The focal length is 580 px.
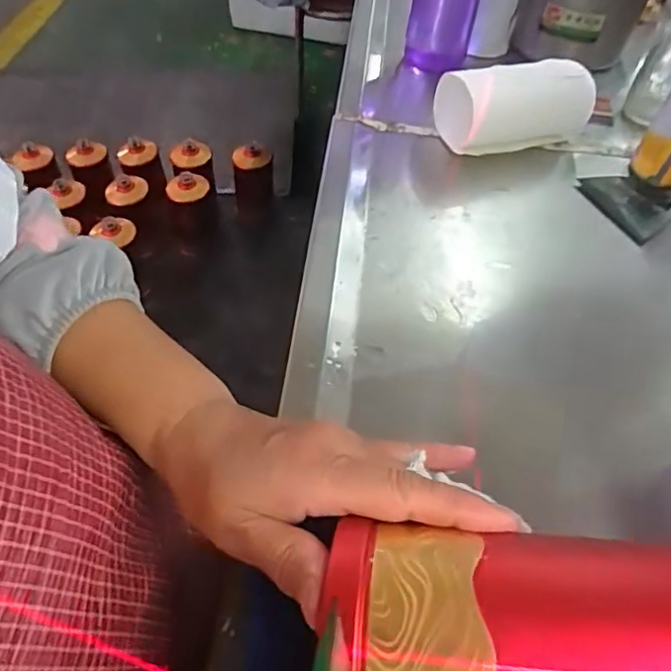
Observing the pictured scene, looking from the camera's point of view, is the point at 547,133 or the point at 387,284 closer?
the point at 387,284

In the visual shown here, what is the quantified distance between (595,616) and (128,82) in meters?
2.166

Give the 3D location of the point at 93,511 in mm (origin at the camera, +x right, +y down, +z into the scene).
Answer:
(-104, 74, 244)

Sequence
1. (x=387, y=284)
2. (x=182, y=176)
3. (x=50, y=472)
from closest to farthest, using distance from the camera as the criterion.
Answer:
(x=50, y=472)
(x=387, y=284)
(x=182, y=176)

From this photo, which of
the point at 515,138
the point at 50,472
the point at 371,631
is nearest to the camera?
the point at 371,631

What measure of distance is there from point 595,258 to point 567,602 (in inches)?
17.58

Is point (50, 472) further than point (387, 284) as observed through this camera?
No

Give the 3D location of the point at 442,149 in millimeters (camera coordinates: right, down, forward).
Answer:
(103, -183, 568)

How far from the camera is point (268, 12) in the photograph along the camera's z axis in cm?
205.0

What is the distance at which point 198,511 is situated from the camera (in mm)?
249

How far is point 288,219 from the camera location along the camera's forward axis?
4.304ft

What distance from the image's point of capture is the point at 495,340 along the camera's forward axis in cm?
67.9

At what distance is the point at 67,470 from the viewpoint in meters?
0.230

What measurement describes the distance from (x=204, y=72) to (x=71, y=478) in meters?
1.823

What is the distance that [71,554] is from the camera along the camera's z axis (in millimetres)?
225

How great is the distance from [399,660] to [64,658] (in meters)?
0.126

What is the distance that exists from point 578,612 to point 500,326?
48.5 centimetres

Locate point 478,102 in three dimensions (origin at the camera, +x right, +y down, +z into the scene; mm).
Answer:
(129, -215, 531)

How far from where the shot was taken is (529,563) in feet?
0.719

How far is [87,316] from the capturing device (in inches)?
11.87

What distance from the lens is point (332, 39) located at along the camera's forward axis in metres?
1.970

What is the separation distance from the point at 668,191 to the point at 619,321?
132 millimetres

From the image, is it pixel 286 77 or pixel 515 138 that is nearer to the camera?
pixel 515 138
